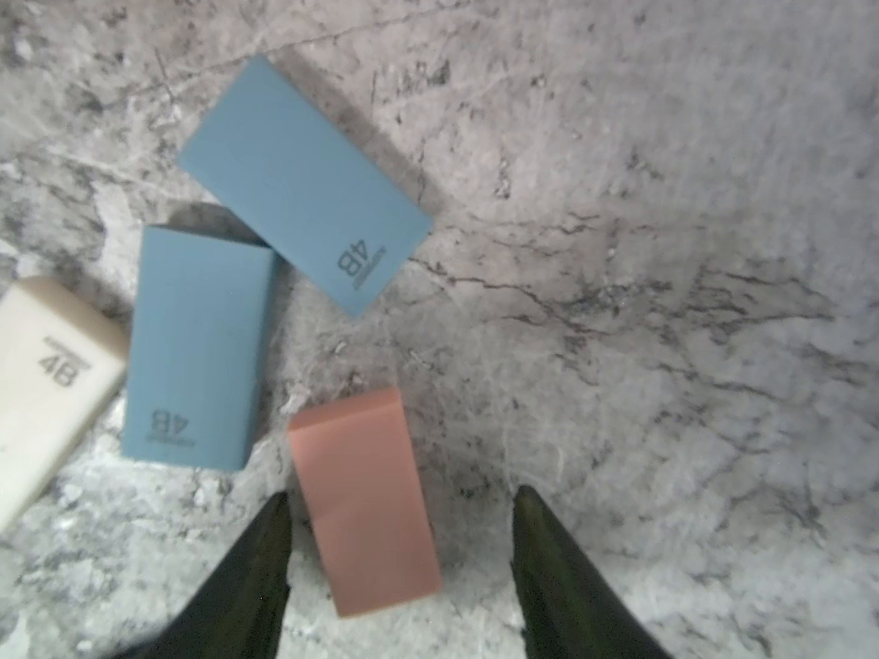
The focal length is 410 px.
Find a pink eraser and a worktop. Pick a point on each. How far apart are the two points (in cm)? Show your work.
Pink eraser: pixel (364, 505), depth: about 8.5 cm
Worktop: pixel (722, 244), depth: about 9.6 cm
Offset in the image plane: about 9.8 cm
Depth offset = 9.6 - 8.5 = 1.1 cm
Total distance = sqrt(offset in the image plane^2 + depth offset^2) = sqrt(9.8^2 + 1.1^2) = 9.9 cm
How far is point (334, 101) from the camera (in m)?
0.085
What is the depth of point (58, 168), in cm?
8.3
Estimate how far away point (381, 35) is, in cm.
8.4
